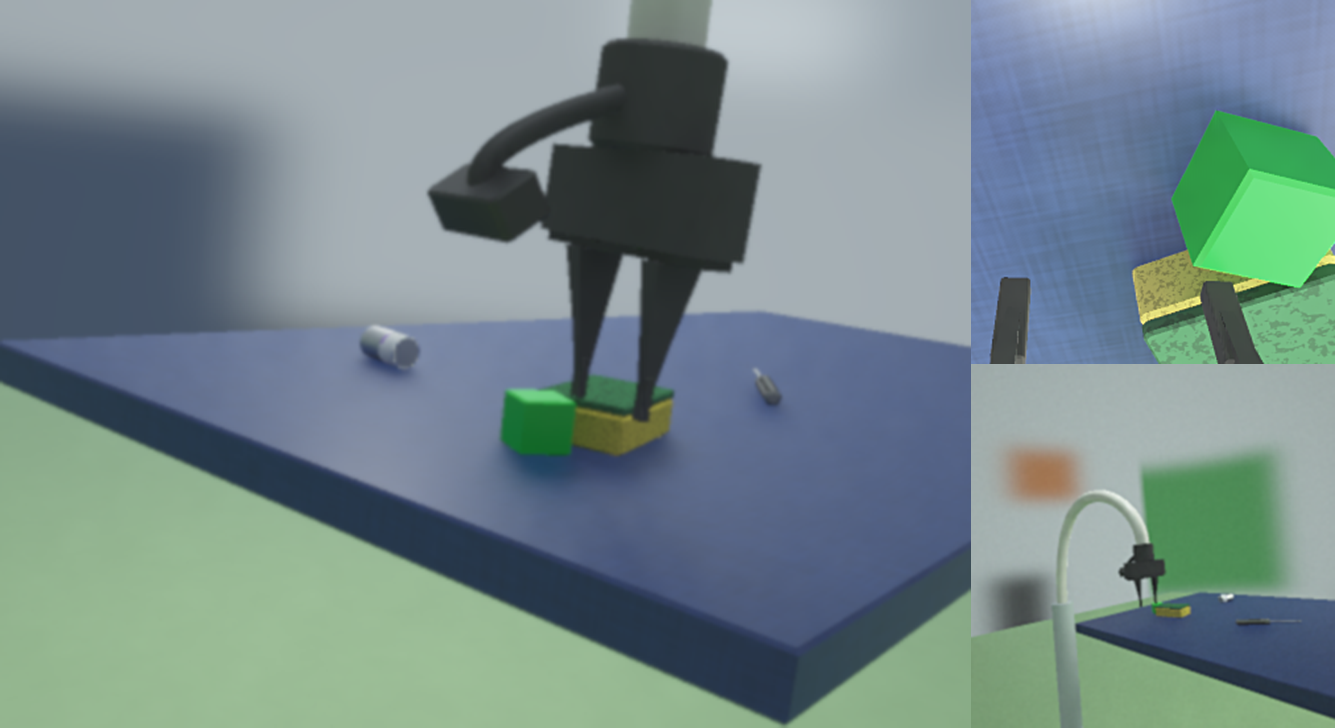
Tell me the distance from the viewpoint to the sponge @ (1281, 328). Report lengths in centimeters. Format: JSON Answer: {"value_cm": 16}
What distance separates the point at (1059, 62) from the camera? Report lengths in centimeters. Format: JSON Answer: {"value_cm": 13}
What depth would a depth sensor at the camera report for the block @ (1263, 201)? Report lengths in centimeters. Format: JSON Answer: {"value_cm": 13}
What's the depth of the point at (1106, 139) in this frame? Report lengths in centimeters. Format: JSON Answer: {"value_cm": 15}
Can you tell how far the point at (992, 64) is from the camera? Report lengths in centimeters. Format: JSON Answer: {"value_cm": 13}
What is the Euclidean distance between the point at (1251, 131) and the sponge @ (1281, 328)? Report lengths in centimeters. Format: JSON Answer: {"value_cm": 6}
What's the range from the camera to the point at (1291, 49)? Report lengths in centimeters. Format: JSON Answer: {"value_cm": 14}
